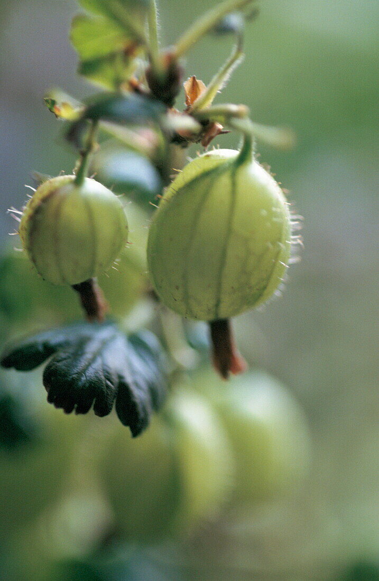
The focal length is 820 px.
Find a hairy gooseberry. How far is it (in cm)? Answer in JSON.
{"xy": [220, 237], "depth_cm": 9.7}
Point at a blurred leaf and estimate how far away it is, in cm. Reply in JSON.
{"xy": [116, 114], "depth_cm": 9.0}
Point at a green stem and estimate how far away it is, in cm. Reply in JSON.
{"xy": [219, 80], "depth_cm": 9.8}
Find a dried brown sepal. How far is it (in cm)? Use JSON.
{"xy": [225, 349], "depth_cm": 10.9}
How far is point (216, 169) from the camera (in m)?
0.10
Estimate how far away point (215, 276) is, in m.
0.10
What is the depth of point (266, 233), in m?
0.10
